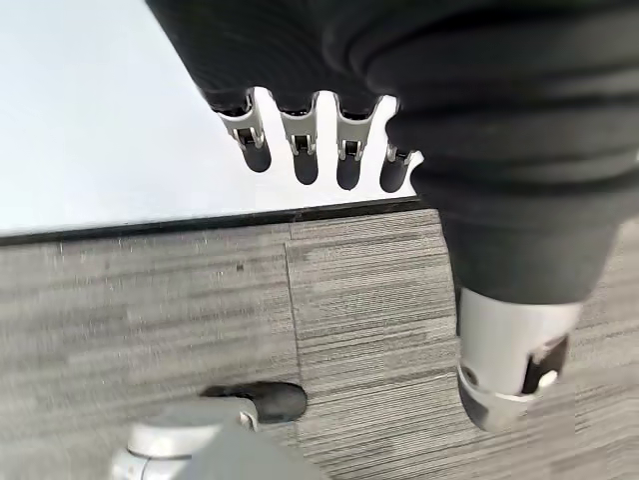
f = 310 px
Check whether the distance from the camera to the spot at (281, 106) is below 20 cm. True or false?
true
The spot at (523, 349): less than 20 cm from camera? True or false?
true
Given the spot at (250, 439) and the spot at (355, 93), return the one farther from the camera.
The spot at (250, 439) is further.
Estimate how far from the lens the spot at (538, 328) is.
I'd say 6.7 cm.
